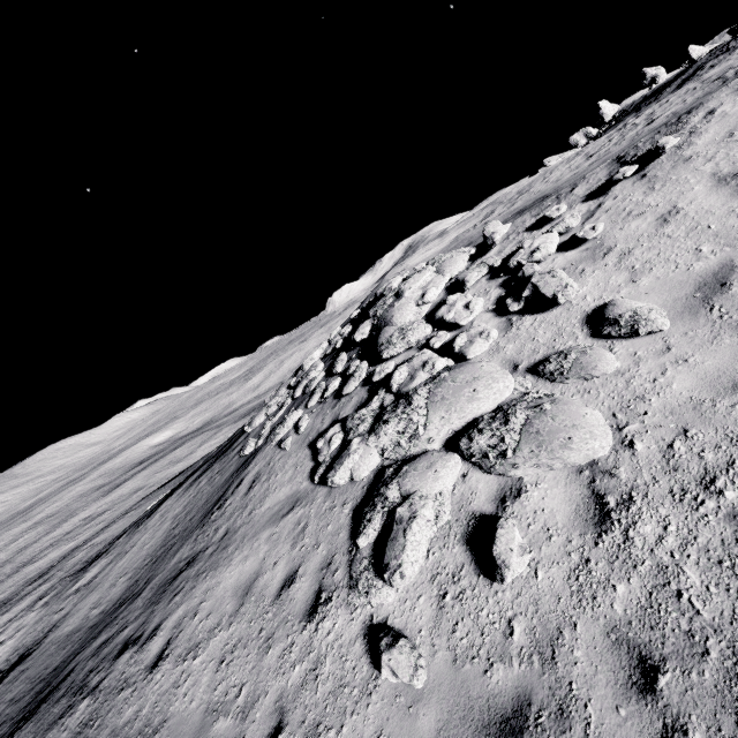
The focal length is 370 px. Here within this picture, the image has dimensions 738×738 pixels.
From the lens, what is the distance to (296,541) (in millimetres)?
7094

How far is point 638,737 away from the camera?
2.62 m

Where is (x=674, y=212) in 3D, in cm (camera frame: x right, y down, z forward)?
(552, -283, 668)

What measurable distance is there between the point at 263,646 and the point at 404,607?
263 cm

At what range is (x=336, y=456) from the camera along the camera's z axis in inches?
318

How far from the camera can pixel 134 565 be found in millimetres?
14234

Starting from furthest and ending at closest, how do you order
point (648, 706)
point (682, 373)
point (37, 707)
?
point (37, 707), point (682, 373), point (648, 706)

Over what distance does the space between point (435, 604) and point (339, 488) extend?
336cm

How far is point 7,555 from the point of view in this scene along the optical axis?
3044 inches

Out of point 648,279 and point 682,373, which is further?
point 648,279

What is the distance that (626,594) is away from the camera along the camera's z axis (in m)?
3.30

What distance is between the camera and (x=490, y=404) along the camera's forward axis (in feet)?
19.1

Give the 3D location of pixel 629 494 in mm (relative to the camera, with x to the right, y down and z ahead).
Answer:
(2729, 1313, 3873)

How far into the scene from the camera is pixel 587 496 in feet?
13.5

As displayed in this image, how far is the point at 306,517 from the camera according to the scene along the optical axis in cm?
750

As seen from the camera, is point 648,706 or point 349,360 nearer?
point 648,706

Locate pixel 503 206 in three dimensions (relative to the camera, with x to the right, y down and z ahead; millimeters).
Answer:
(9176, -11066, 25203)

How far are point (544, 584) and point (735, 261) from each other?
5.07 m

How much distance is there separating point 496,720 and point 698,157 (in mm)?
10151

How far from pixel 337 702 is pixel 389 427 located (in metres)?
3.92

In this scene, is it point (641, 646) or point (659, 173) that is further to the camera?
point (659, 173)

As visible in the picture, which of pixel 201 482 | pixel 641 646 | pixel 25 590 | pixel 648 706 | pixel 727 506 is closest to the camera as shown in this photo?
pixel 648 706

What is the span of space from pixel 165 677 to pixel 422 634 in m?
5.43
